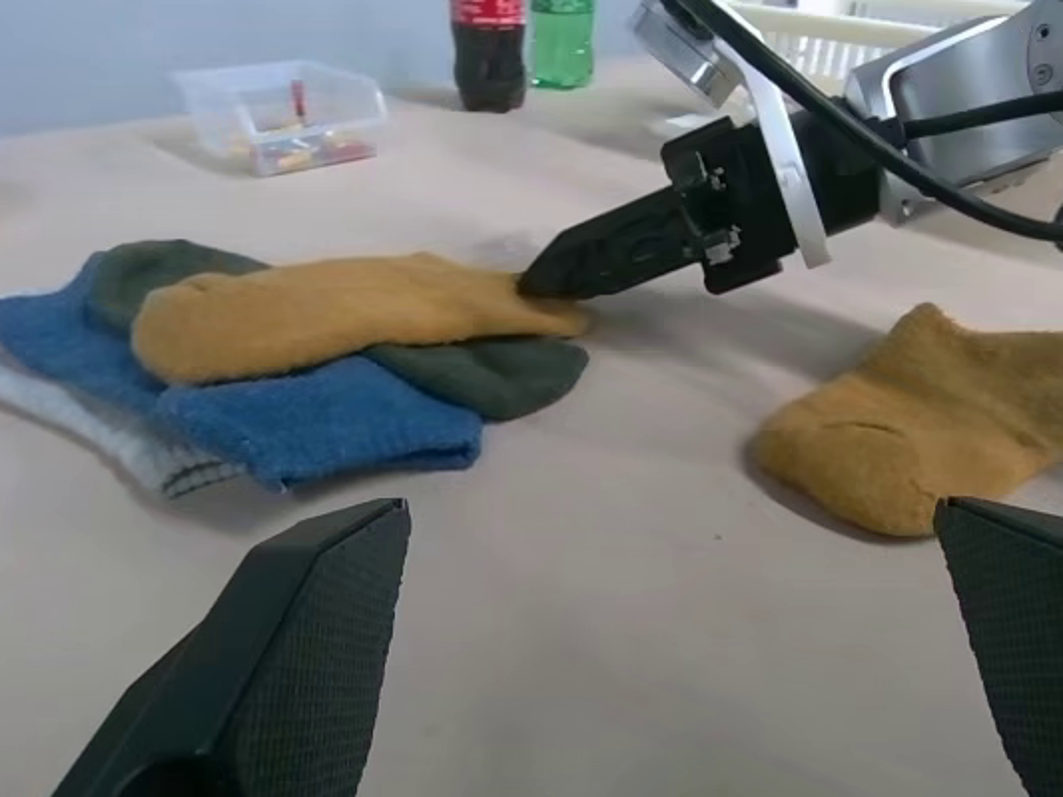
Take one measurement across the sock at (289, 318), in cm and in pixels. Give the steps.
True span: about 13.6 cm
Endpoints: (134, 337), (516, 291)
Apparent span = sqrt((516 - 134)^2 + (337 - 291)^2) = 385 px
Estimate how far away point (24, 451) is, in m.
0.243
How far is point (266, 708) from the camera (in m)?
0.063
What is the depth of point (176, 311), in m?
0.238
